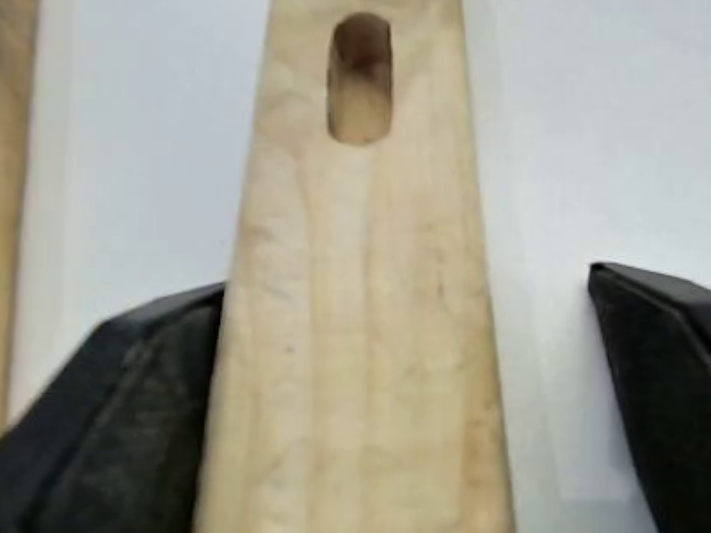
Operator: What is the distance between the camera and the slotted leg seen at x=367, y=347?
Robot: around 7.3 cm
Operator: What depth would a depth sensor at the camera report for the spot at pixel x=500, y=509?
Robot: around 6.3 cm
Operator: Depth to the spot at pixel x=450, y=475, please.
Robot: around 6.5 cm
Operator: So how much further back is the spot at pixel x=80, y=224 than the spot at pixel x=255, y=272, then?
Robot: around 4.5 cm
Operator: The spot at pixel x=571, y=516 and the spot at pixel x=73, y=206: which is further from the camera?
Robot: the spot at pixel x=73, y=206
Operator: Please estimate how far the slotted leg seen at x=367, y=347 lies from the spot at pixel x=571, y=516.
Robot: around 4.4 cm
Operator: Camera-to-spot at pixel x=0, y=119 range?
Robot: around 13.4 cm
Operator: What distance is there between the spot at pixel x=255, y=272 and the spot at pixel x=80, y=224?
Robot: around 6.6 cm
